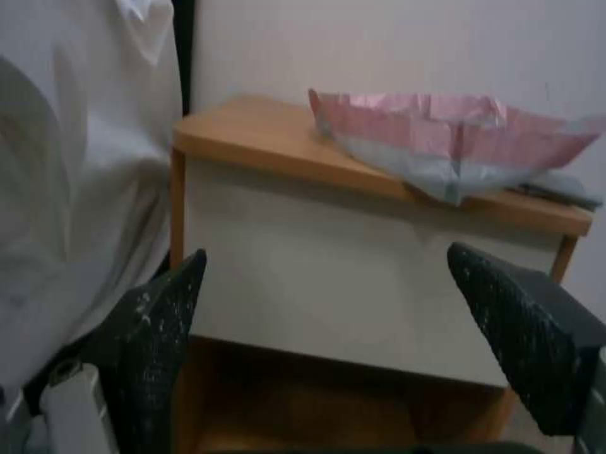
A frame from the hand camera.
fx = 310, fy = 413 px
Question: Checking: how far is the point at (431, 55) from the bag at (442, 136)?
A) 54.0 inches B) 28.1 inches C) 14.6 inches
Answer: C

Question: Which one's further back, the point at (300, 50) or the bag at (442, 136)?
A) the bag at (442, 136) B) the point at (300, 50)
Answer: B

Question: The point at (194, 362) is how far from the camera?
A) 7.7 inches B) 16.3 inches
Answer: B

